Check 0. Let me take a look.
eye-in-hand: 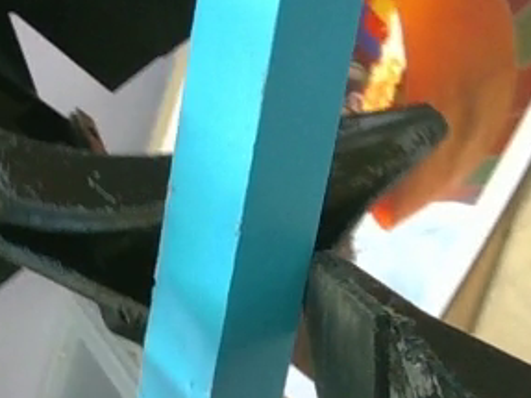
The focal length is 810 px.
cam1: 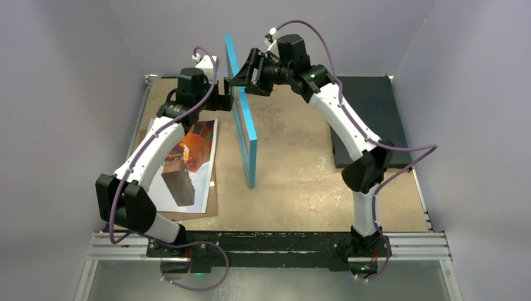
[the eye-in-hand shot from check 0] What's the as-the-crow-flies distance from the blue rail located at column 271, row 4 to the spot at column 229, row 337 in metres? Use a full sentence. Measured point to point, the blue rail located at column 271, row 4 and the spot at column 229, row 337 are 0.055 m apart.
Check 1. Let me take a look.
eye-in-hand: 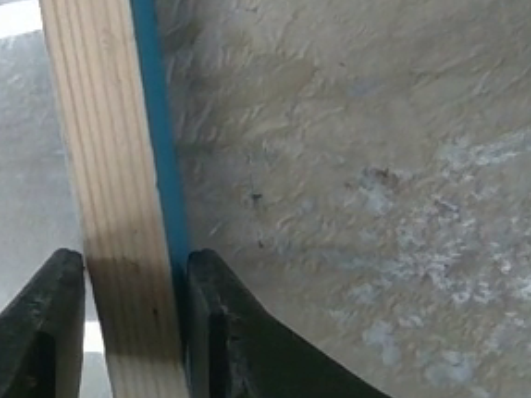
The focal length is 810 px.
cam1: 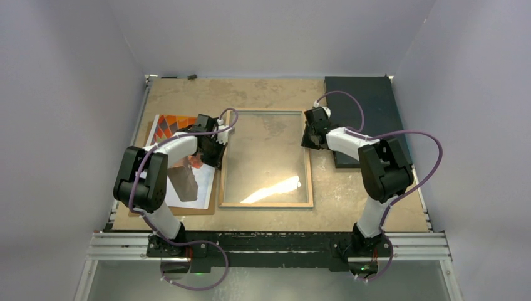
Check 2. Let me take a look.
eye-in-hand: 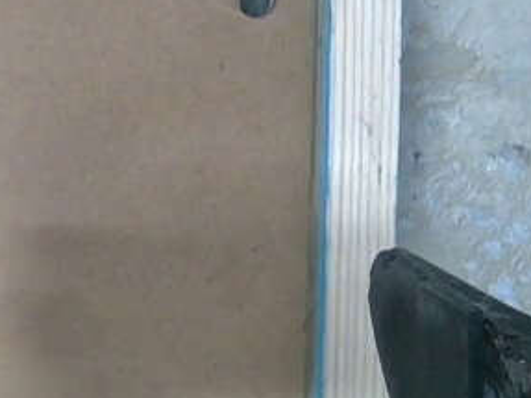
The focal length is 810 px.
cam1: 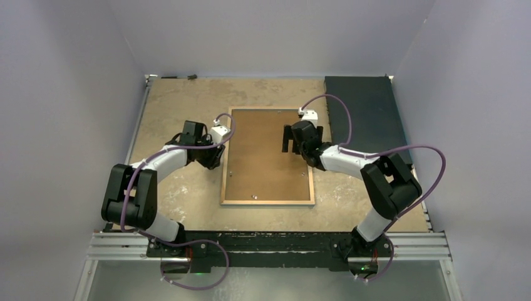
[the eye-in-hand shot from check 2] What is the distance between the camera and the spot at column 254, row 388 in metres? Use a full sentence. By my estimate, the spot at column 254, row 388 is 0.193 m from the camera.
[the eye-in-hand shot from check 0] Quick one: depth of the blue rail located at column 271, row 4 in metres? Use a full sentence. The distance from the camera to the blue rail located at column 271, row 4 is 0.121 m.
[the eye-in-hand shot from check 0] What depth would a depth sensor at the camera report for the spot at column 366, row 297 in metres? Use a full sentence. The scene depth at the spot at column 366, row 297 is 0.119 m.
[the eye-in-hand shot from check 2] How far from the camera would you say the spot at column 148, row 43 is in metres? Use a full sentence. The distance between the camera and the spot at column 148, row 43 comes out to 0.190 m.
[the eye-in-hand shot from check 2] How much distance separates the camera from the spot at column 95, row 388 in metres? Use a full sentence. The distance between the lens and the spot at column 95, row 388 is 0.190 m.
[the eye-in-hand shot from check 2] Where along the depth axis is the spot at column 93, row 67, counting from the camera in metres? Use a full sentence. The photo places the spot at column 93, row 67 at a depth of 0.189 m.
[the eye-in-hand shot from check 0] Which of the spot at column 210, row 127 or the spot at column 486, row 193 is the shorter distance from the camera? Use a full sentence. Of the spot at column 210, row 127 and the spot at column 486, row 193, the lower depth value goes to the spot at column 210, row 127.
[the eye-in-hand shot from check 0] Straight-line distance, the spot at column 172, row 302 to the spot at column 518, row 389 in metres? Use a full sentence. The direct distance between the spot at column 172, row 302 and the spot at column 518, row 389 works out to 0.067 m.
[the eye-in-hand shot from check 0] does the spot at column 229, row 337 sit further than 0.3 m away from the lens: no
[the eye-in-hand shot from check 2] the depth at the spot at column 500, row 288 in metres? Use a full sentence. The z-distance from the camera to the spot at column 500, row 288 is 0.197 m.
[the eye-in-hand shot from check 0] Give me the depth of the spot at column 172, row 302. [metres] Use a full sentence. The distance between the camera and the spot at column 172, row 302 comes out to 0.140 m.
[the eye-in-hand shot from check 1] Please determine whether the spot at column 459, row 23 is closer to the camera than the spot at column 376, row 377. yes
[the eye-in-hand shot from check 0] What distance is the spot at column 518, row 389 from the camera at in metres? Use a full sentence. The camera is separated from the spot at column 518, row 389 by 0.088 m.
